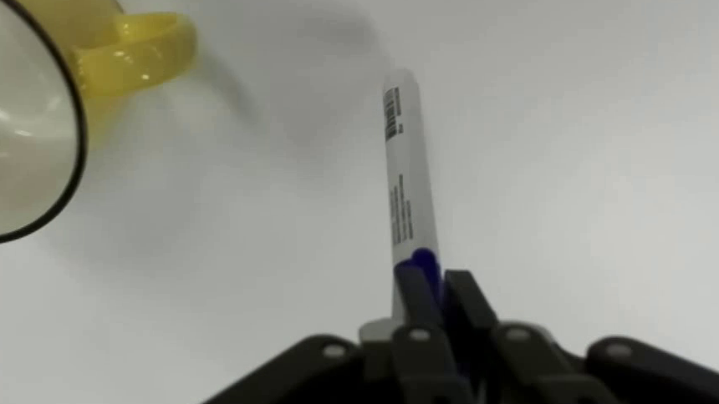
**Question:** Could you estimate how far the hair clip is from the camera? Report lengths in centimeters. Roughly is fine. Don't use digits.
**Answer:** Not in this picture

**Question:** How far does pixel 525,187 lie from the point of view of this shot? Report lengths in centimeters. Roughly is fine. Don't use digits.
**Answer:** Thirty-one centimetres

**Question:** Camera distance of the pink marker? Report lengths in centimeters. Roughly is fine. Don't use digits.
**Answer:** Pink marker not found

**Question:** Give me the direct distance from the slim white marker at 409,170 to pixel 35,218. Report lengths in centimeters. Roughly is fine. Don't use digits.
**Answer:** Thirteen centimetres

